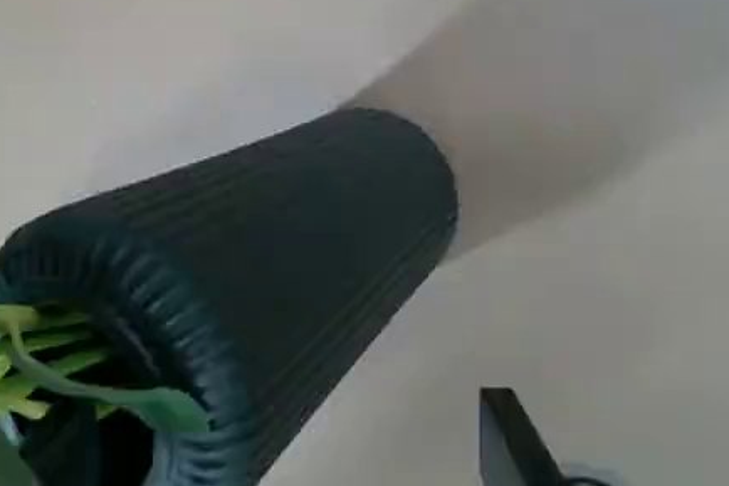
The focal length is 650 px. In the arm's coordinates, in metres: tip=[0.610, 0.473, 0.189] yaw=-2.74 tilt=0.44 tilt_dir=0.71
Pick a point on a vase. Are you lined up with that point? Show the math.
Vase: pixel (319, 241)
Going straight down, the gripper lands at: (367, 309)
Offset right in the picture ≈ -0.014 m
Offset up in the picture ≈ 0.021 m
Picture right, in the arm's axes = (cos(yaw), sin(yaw)) = (cos(-2.74), sin(-2.74)) = (-0.920, -0.391)
Picture up, in the arm's axes = (-sin(yaw), cos(yaw)) = (0.391, -0.920)
Move = offset right × picture right + offset up × picture up = -0.014 × (-0.920, -0.391) + 0.021 × (0.391, -0.920) = (0.021, -0.014) m
New position = tip + move = (0.610, 0.473) + (0.021, -0.014) = (0.631, 0.459) m
Length of the move = √(0.021² + (-0.014)²) = 0.025 m
Lined up (within 0.02 m)? 0.025 ≥ 0.02, so no
